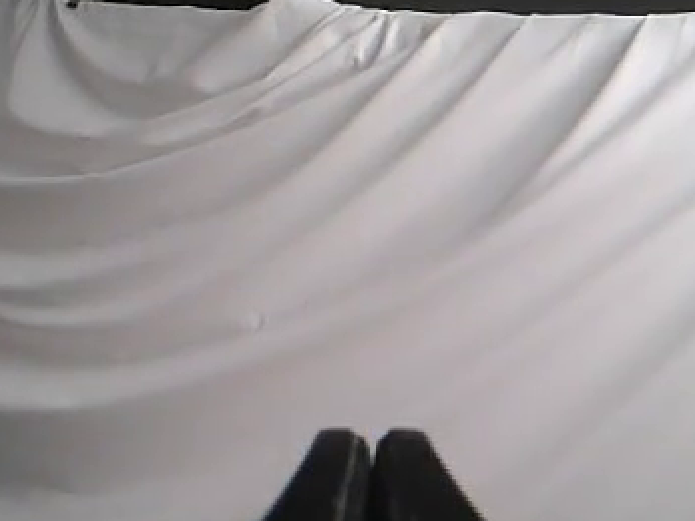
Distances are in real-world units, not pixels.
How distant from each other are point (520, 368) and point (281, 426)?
0.742ft

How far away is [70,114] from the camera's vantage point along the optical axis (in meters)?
0.983

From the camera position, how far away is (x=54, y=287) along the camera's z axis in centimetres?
93.9

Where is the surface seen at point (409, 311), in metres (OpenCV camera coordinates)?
(0.057, 0.047, 0.910)

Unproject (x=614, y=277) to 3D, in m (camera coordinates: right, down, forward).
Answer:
(0.239, 0.015, 0.876)

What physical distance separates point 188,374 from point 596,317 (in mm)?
377

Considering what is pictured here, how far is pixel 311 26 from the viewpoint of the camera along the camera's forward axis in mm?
982

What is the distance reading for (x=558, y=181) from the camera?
35.40 inches

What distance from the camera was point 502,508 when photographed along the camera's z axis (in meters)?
0.863

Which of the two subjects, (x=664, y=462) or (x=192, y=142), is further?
(x=192, y=142)

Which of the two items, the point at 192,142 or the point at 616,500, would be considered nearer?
the point at 616,500

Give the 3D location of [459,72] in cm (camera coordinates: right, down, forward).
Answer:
(10.7, -18.0, 94.0)

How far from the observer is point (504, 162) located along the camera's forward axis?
3.012 feet

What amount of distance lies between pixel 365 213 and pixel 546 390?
23.3cm

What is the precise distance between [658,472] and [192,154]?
510 mm

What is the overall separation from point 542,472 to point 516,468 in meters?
0.023

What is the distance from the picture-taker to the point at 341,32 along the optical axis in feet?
3.148

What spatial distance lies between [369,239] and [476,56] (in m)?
0.205

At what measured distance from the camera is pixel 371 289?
0.920 meters

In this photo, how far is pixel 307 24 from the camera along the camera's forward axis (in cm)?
98.2
